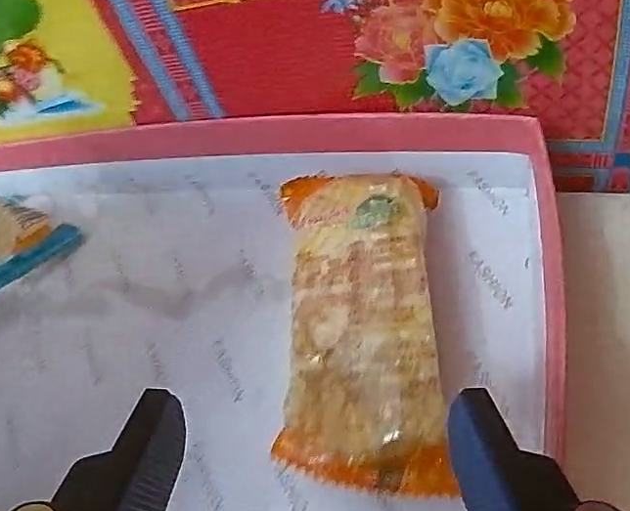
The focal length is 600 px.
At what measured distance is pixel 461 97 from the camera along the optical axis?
17.9 cm

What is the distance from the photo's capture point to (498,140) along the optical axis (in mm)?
182

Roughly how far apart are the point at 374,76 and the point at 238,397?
0.353 feet

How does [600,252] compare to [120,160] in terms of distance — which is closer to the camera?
[600,252]

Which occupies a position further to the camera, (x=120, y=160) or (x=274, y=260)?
(x=120, y=160)

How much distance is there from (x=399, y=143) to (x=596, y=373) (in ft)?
0.315

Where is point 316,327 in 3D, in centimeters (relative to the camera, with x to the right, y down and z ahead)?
(0.0, 2.0, 16.5)

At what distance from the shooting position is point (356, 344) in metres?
0.159

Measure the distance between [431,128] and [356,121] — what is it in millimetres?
24

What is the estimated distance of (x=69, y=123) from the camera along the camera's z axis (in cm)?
22.1

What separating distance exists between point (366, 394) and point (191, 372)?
0.065m

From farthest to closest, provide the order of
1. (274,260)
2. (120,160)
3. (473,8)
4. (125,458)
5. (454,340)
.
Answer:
(120,160), (274,260), (454,340), (473,8), (125,458)

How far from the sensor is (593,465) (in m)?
0.146

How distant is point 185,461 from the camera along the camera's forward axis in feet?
0.569

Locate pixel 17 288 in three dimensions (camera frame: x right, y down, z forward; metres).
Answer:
(-0.124, 0.014, 0.229)

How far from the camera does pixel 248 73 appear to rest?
18.6 cm

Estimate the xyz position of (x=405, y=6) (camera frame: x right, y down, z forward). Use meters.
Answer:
(0.025, -0.069, 0.154)

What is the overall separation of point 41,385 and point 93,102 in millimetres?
106

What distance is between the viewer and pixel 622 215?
186 millimetres

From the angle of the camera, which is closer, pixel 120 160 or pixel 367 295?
pixel 367 295

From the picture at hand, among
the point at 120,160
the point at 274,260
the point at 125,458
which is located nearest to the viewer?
the point at 125,458

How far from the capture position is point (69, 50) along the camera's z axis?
187mm

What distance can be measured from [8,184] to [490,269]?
0.213 meters
